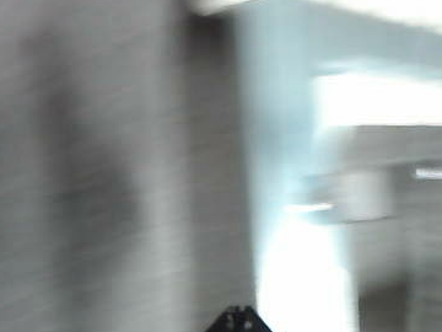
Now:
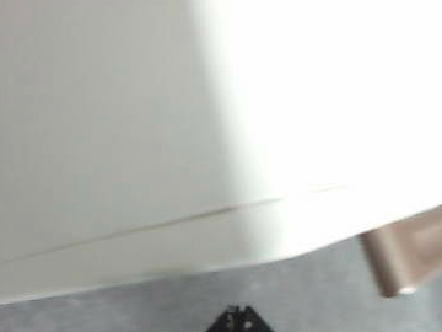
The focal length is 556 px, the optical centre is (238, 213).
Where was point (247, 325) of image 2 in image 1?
on the gripper
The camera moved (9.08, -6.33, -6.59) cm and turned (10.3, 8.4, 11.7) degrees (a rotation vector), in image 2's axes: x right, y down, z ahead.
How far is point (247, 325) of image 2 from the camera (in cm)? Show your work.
Same point in image 1: it moves with the camera, so can't triangulate
Depth ≈ 11.8 cm
